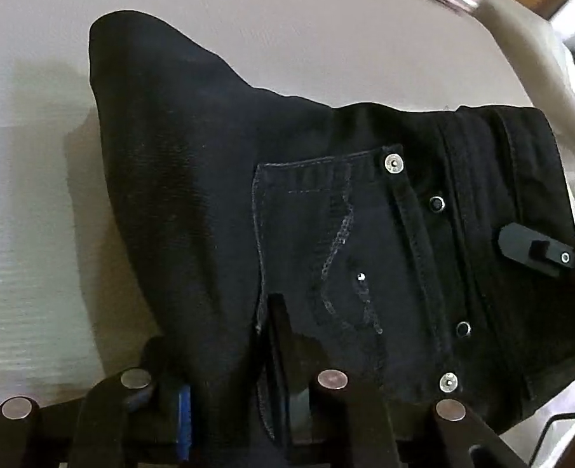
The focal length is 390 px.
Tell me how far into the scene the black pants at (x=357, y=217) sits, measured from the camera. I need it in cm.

Estimated at 16.7 centimetres.

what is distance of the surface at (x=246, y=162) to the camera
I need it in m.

It's 0.138 metres away.

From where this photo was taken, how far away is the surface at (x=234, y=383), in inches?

Its depth is about 4.5 inches.

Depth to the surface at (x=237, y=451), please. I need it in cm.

11.2 centimetres.

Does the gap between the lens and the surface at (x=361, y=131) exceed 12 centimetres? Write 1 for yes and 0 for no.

1

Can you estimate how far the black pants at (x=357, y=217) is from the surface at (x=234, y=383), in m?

0.088 metres or so.

